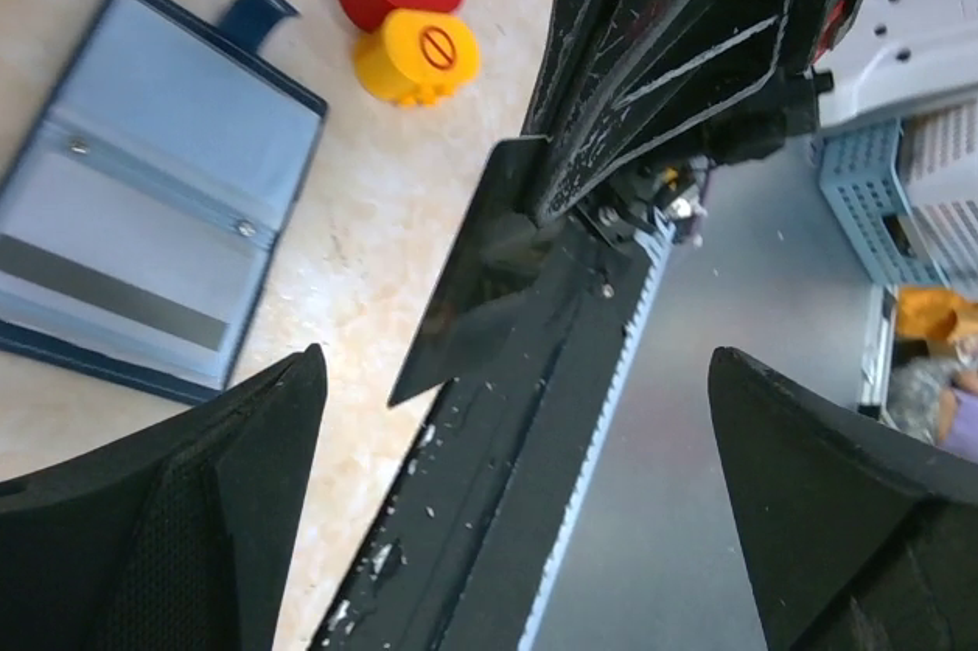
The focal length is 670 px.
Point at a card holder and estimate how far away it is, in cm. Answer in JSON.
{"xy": [108, 277], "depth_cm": 25.3}
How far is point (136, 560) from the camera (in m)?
0.075
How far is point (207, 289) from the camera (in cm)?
27.9
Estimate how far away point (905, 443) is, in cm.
9.3
